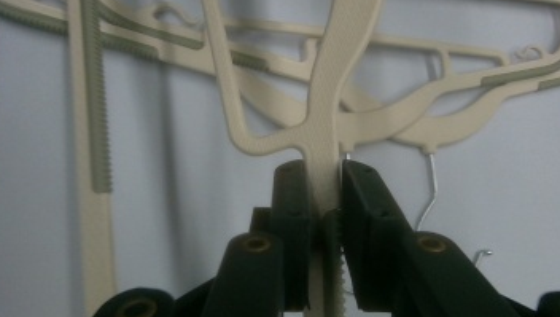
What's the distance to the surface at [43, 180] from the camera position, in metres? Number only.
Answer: 0.161
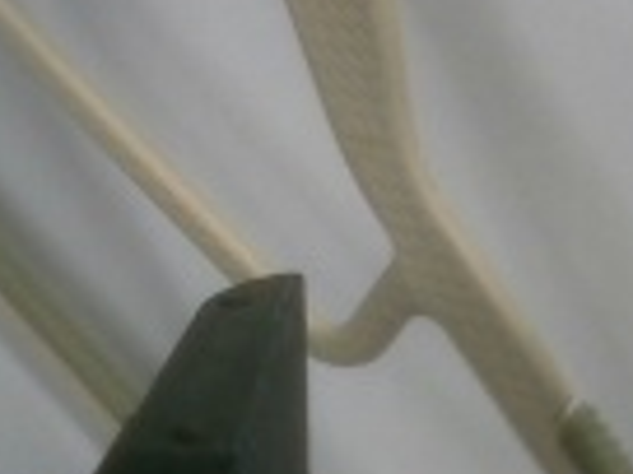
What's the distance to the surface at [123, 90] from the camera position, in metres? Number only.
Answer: 0.225
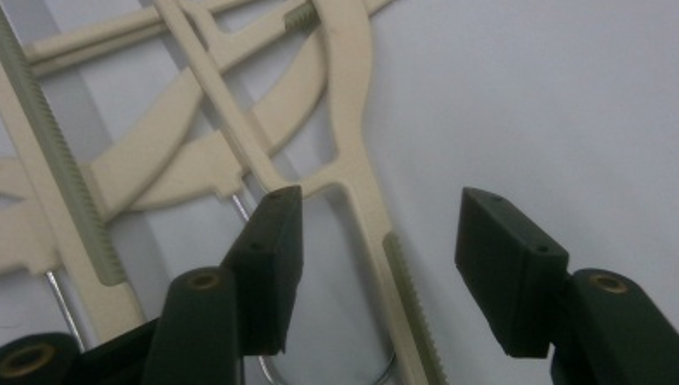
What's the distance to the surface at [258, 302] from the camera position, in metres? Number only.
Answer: 0.070
